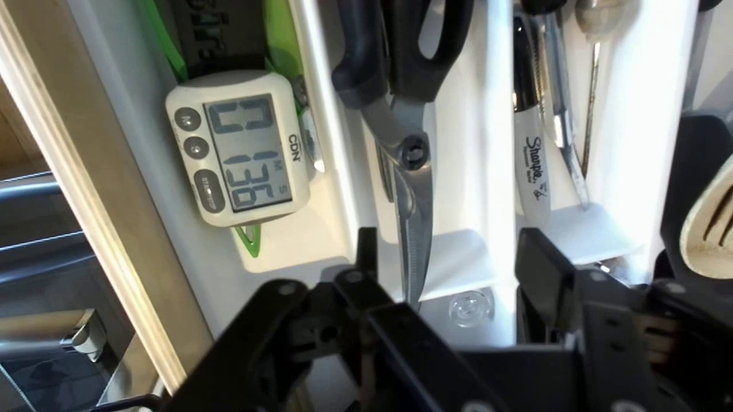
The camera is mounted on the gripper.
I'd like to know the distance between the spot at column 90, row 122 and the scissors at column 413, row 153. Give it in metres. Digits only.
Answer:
0.147
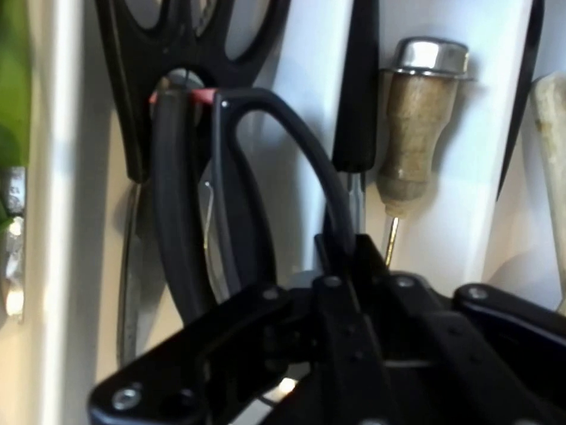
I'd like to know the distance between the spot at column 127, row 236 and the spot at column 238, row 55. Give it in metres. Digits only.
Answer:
0.087
